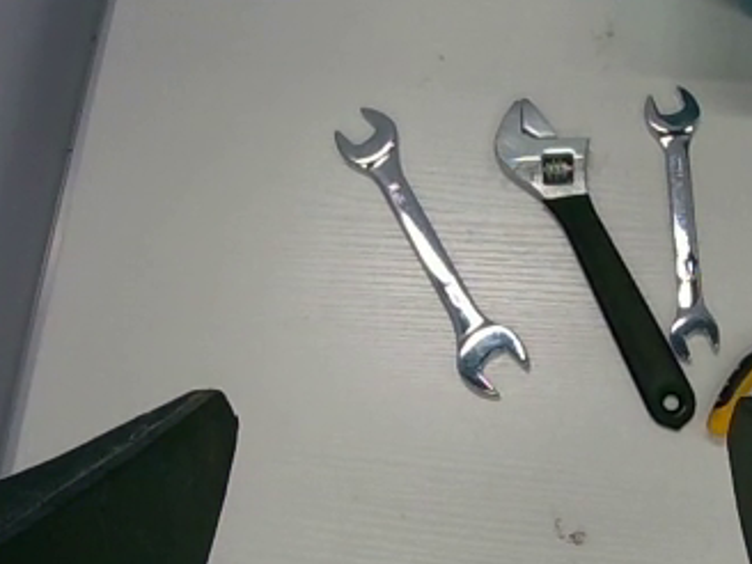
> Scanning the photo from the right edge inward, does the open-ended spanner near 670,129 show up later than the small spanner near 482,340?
No
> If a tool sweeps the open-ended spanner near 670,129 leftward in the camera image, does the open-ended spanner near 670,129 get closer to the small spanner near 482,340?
Yes
